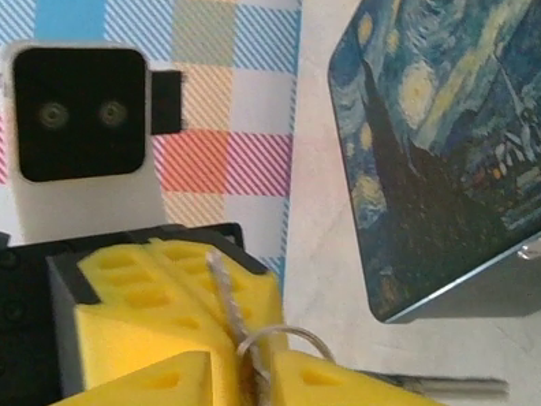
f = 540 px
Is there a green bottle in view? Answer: nope
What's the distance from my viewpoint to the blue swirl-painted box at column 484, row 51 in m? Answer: 0.210 m
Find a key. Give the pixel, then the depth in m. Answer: column 231, row 304, 0.115 m
